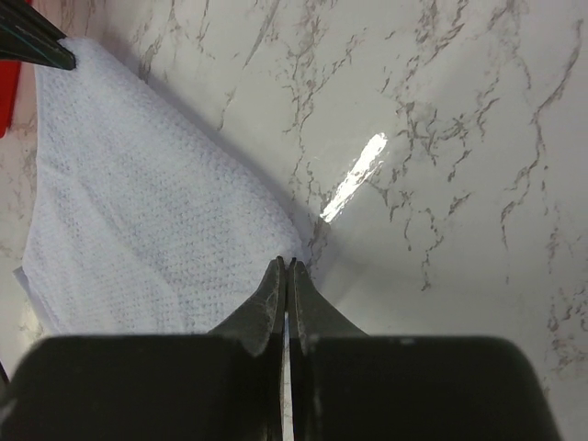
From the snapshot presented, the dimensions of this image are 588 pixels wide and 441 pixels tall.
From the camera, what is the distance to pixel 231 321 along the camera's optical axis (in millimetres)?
88

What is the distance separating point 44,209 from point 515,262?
31.9 centimetres

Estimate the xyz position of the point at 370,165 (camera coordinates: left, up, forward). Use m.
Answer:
(-0.032, 0.023, 0.145)

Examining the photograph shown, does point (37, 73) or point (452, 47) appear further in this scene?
point (37, 73)

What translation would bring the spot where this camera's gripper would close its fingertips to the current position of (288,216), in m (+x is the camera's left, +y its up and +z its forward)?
(0.000, 0.023, 0.022)

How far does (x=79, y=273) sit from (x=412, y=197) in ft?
0.831

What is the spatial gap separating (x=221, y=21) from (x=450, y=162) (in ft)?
0.434

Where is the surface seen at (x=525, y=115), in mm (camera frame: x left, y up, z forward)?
(-75, 34, 115)

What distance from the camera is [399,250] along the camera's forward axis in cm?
14.3

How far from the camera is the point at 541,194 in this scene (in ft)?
0.376

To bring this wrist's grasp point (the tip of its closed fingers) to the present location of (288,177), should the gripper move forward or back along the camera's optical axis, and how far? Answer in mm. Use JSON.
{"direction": "forward", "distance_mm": 19}

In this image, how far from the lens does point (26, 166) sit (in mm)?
328

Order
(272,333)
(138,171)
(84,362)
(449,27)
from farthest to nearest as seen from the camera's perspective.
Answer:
(138,171)
(449,27)
(272,333)
(84,362)

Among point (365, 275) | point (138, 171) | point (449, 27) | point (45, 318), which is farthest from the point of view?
point (45, 318)

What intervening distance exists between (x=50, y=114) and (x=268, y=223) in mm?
196

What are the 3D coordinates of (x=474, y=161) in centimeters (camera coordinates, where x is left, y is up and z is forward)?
(-6.3, 2.1, 12.4)

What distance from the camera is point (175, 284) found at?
0.210 m

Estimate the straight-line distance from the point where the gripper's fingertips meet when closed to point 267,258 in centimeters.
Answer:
2.2

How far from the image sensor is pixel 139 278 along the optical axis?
0.753 feet

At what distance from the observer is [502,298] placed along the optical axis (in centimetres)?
12.4

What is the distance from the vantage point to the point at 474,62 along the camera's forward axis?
0.121 metres

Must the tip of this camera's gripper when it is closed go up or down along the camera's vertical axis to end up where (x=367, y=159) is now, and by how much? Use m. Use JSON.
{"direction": "up", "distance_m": 0.046}

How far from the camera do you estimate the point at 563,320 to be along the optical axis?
0.378ft

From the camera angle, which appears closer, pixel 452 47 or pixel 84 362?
pixel 84 362

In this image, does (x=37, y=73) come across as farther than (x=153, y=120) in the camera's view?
Yes

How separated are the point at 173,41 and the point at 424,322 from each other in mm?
194

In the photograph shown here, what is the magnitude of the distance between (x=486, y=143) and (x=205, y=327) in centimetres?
16.3
